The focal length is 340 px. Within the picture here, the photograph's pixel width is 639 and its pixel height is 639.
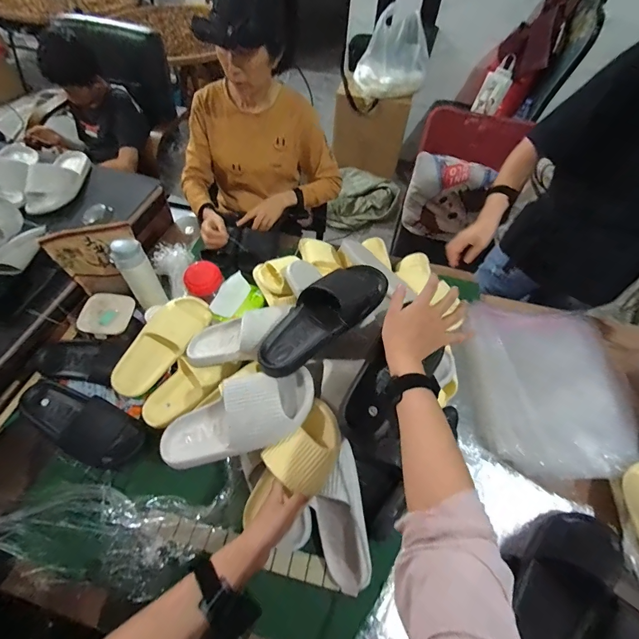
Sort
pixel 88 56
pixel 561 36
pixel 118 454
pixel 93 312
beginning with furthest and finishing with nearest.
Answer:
pixel 561 36
pixel 88 56
pixel 93 312
pixel 118 454

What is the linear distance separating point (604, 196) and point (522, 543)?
2.513 ft

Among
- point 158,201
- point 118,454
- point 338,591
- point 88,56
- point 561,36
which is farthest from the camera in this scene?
point 561,36

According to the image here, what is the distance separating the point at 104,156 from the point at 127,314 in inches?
37.95

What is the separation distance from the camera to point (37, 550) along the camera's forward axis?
57.7 cm

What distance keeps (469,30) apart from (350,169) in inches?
34.13

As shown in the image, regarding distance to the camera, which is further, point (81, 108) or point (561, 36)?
point (561, 36)

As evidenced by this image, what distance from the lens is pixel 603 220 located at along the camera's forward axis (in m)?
0.81

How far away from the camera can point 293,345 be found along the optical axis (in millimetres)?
586

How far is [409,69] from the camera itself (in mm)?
1677

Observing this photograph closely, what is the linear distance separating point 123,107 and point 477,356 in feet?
5.13

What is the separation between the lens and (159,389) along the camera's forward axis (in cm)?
73.7

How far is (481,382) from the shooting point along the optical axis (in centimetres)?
77.0

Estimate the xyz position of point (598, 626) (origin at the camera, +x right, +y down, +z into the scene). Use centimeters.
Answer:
(41.1, 45.1, 50.4)

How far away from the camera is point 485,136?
1715 millimetres

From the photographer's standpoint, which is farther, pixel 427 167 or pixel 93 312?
pixel 427 167

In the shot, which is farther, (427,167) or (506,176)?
(427,167)

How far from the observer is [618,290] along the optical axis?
861 mm

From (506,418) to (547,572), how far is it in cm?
26.5

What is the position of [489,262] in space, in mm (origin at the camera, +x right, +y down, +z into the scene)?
(507, -169, 1019)

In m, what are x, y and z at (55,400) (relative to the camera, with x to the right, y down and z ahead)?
(-0.548, 0.168, 0.712)

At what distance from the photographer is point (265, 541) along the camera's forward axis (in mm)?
441

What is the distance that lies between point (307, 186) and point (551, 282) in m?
0.75
